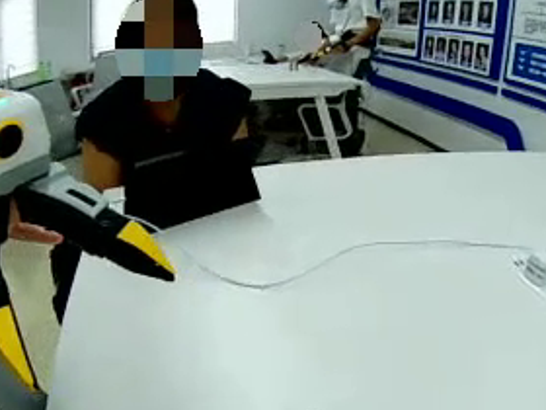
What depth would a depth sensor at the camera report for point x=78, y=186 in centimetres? 27.7 centimetres
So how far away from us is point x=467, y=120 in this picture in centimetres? 304.3 centimetres
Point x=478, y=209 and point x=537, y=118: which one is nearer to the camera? point x=478, y=209
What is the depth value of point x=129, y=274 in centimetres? 51.3 centimetres
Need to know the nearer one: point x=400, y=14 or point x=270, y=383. point x=270, y=383
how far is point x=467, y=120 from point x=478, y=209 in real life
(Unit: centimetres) 277.5 centimetres
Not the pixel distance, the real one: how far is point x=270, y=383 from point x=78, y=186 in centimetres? 22.8 centimetres
